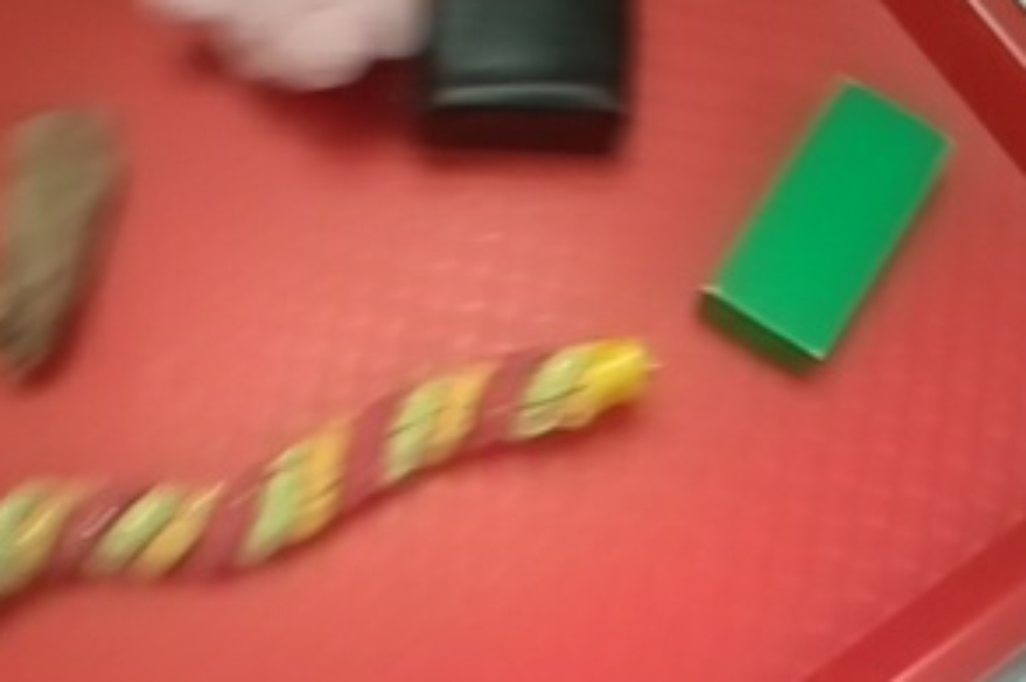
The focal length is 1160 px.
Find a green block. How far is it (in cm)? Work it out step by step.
Pixel: (814, 246)
Opposite edges: (751, 345), (901, 113)
Apparent size = √((901 - 751)² + (345 - 113)²) = 276 px
Actual size ≈ 6.6 cm
Depth = focal length · actual size / apparent size = 1160 · 6.6 / 276 = 27.7 cm
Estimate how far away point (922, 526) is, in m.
0.256
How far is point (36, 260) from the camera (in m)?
0.259
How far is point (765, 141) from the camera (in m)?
0.271
